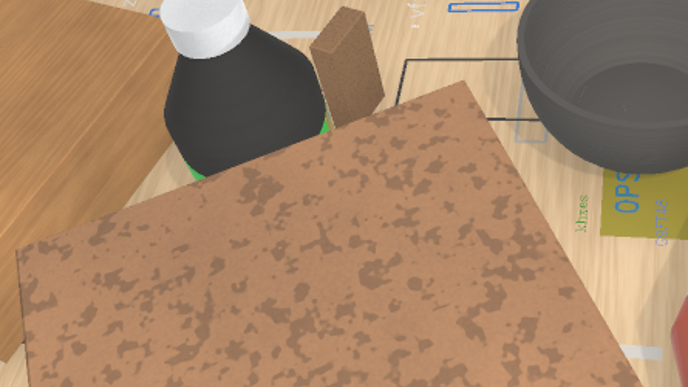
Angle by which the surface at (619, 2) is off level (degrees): 73°
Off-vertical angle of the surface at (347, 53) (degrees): 0°
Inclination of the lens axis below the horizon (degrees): 50°
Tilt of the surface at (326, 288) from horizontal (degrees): 0°
